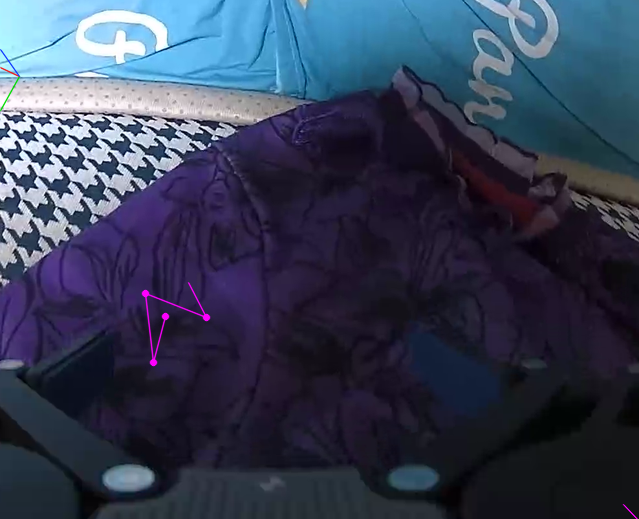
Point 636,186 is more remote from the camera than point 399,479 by 301 millimeters.
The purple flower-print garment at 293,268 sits 236 millimeters from the camera.
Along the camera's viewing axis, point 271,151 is 271 millimeters out.
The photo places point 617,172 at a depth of 369 millimeters.
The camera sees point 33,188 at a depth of 255 millimeters.
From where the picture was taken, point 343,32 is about 311 millimeters away.
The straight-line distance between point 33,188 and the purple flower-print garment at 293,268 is 168 millimeters.
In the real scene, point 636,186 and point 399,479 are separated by 419 millimeters, point to point.
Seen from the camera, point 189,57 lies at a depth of 318 millimeters.
